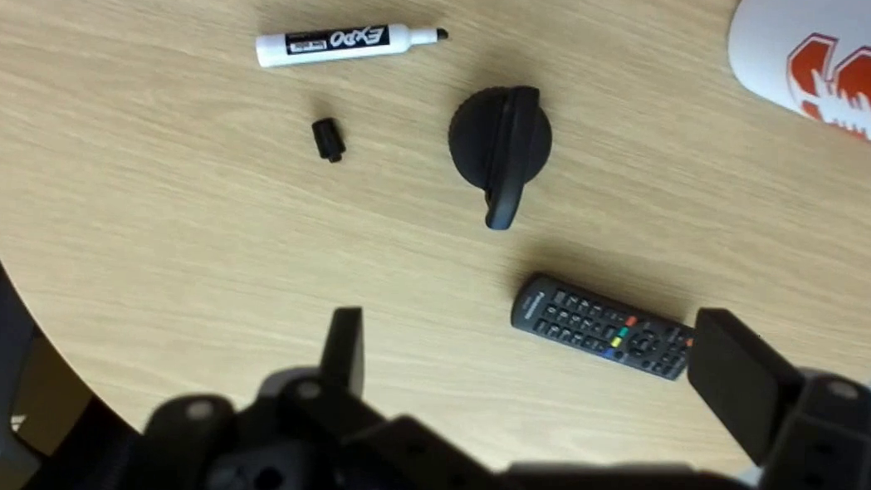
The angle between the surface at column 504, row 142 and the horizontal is 79°.
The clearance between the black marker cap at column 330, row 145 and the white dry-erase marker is 39 mm.
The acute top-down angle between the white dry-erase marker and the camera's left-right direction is 3°.
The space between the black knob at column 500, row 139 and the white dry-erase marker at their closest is 39 mm.
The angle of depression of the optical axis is 63°.
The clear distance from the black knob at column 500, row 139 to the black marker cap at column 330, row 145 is 70 mm.
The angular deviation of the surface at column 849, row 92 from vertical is 1°.
